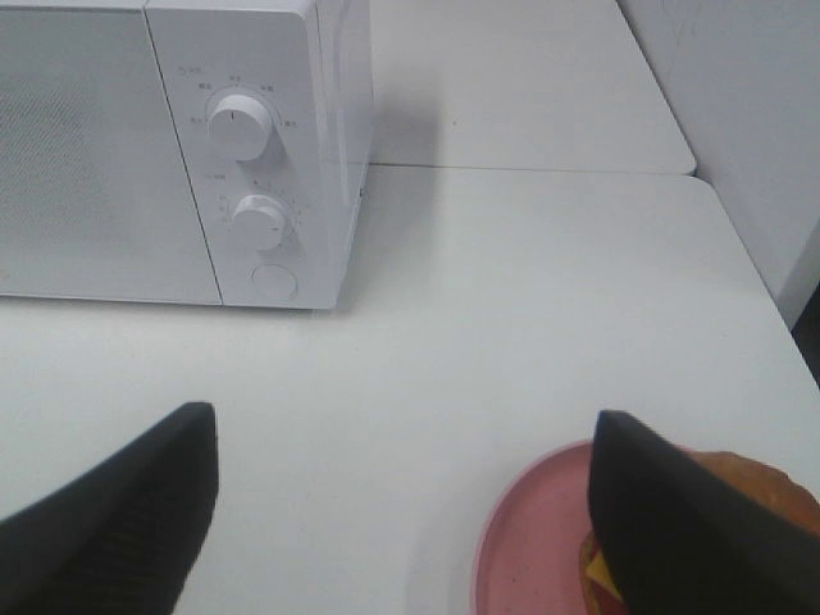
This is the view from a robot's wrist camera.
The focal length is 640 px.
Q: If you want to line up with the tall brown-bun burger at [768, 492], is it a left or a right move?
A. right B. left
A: A
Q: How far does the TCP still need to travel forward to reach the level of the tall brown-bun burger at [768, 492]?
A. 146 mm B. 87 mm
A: A
